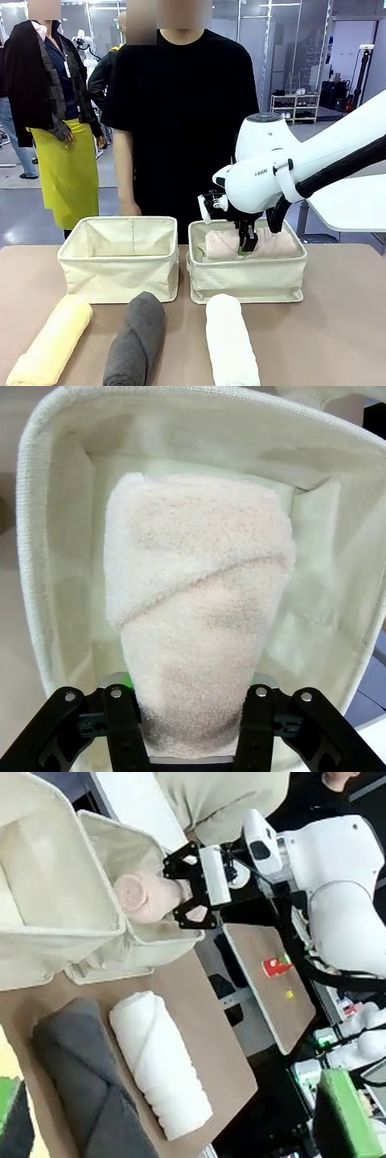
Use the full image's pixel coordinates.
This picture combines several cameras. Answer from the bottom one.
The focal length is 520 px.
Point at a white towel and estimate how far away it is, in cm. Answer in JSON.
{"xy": [161, 1061], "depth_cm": 69.0}
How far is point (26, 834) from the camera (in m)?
0.650
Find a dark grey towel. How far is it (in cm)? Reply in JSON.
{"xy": [92, 1085], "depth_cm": 52.4}
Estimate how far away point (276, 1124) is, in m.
2.047
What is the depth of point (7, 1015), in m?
0.551
